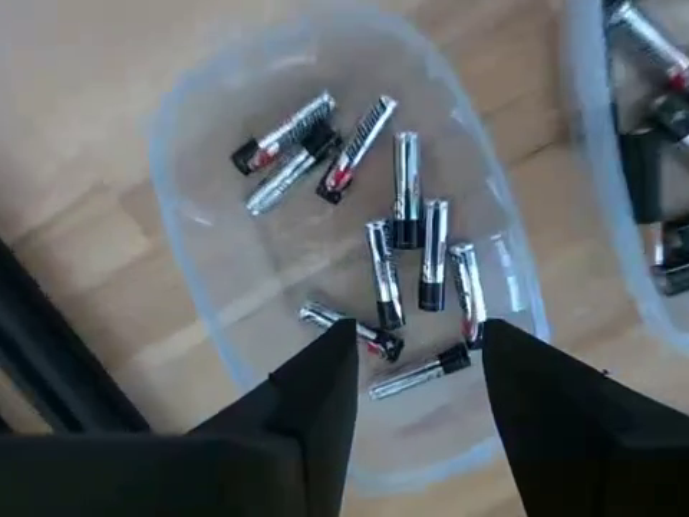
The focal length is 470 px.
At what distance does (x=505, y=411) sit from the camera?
0.291 feet

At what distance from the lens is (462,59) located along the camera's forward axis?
6.46 inches

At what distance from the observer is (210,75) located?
0.577ft

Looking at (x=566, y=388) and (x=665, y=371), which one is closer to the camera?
(x=566, y=388)

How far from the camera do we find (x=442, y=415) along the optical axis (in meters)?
0.195

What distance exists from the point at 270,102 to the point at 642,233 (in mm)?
148

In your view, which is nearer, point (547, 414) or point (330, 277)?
point (547, 414)

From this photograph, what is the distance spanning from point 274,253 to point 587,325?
129mm

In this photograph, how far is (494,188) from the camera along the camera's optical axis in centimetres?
17.3

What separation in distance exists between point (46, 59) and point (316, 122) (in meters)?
0.103

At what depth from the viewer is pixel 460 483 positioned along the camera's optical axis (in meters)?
0.201

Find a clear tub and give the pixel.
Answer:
(207, 129)

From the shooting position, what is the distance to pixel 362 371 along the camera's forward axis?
7.66 inches

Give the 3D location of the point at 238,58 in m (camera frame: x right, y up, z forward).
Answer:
(-0.038, 0.073, 0.173)

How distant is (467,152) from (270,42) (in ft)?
0.269

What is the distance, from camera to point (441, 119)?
0.170m

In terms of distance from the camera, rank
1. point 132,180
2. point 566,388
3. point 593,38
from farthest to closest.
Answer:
point 132,180 > point 593,38 > point 566,388

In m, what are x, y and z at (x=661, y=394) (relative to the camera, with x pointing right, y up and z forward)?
(0.133, -0.057, 0.183)
